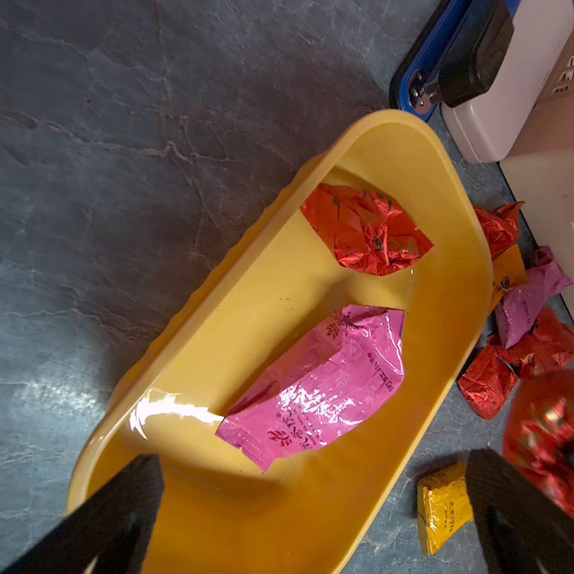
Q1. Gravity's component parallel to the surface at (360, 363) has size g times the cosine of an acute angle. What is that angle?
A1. 65 degrees

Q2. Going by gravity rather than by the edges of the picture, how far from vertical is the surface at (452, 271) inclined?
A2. 4 degrees

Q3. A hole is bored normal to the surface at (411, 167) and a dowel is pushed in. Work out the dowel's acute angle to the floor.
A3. 6 degrees

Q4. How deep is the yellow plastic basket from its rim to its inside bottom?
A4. 6.4 centimeters

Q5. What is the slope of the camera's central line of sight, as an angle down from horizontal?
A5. 62 degrees

